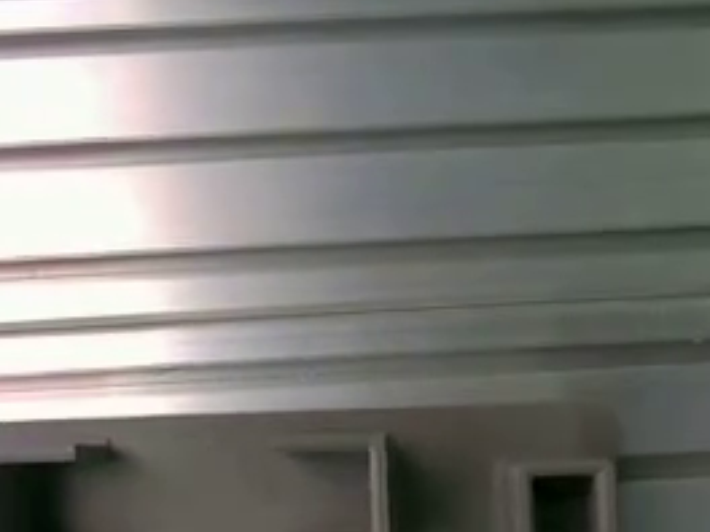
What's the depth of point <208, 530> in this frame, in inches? About 13.9 in from the camera.
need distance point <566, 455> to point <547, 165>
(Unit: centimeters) About 10.2 cm, straight-line.
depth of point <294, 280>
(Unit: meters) 0.375 m, roughly.
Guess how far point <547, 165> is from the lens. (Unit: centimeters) The depth is 38.0 cm.
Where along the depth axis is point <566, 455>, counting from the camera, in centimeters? 35.6 cm, roughly.
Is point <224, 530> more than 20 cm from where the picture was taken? yep
